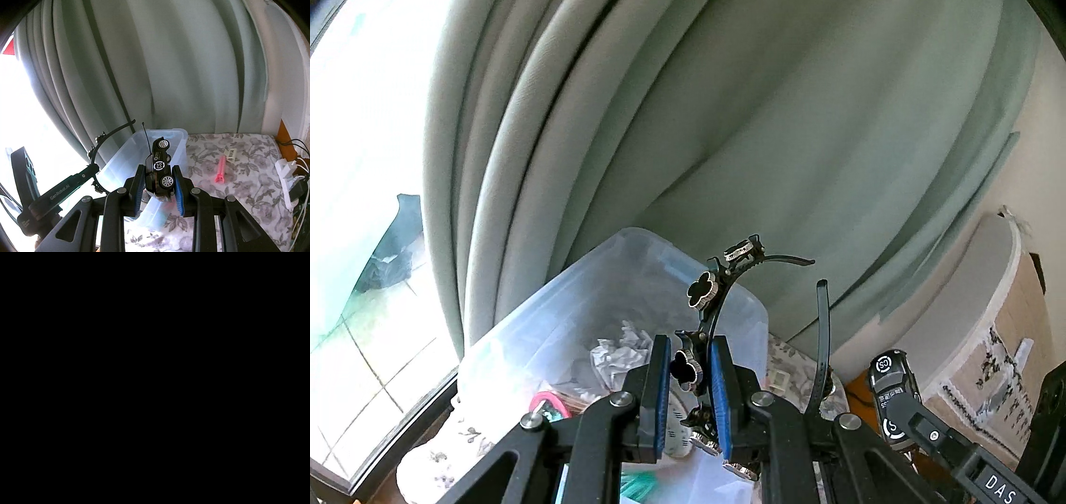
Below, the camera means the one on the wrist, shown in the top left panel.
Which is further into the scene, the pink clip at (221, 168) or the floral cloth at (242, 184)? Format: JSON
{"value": "pink clip"}
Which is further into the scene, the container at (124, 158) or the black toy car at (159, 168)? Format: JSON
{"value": "container"}
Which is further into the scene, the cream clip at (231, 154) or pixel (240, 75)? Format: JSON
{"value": "cream clip at (231, 154)"}
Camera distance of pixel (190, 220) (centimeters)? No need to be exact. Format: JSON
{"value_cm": 26}
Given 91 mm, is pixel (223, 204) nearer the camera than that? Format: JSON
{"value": true}
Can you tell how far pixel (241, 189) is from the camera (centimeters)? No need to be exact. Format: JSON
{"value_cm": 27}
